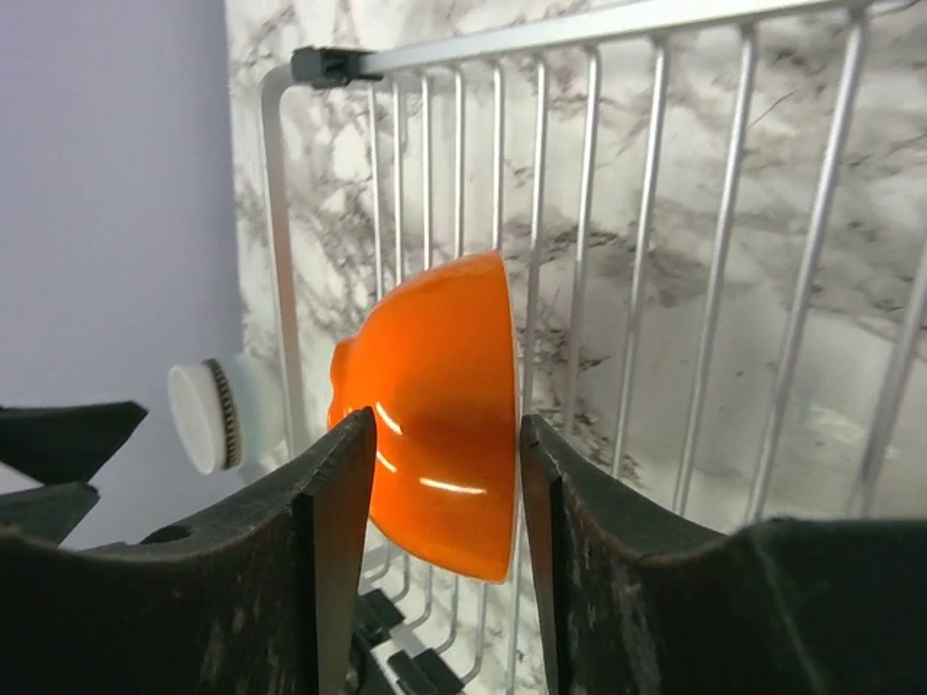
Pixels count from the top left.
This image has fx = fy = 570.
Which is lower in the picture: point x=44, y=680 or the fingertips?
point x=44, y=680

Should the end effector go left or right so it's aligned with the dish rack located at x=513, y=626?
right

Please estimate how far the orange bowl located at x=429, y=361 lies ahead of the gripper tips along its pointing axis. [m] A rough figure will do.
0.02m

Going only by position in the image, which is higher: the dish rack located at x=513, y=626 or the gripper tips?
the gripper tips

